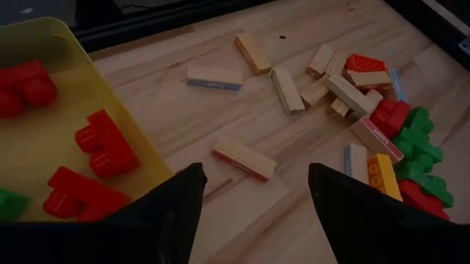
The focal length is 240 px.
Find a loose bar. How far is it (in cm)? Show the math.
Location: (244, 158)
Edge pixels: (214, 142), (273, 173)
Span in the image = √((273 - 214)² + (173 - 142)²) = 67 px
Actual span ≈ 7.8 cm
Distance from the camera = focal length × actual span / span in the image = 240 × 7.8 / 67 = 27.9 cm
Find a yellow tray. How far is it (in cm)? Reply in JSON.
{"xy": [44, 132], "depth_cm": 25.0}
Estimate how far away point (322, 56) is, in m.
0.399
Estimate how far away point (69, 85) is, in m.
0.279
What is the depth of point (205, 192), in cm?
26.3
